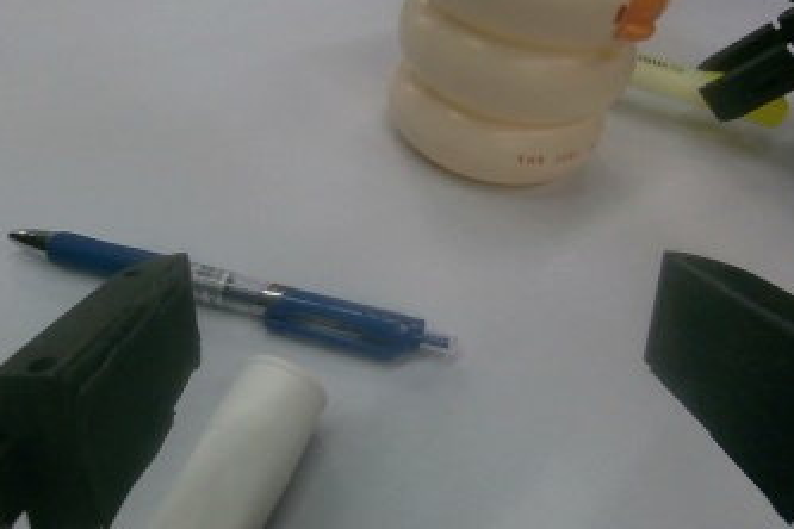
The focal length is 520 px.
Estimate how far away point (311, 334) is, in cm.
16.3
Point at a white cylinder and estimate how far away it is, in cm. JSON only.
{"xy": [249, 442], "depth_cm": 11.9}
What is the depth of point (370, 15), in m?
0.35
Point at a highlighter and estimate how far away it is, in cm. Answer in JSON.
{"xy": [675, 79], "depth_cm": 28.0}
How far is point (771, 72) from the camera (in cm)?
24.8
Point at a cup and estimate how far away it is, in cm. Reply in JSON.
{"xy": [516, 75], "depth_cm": 19.1}
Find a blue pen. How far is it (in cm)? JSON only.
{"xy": [320, 313], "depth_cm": 16.3}
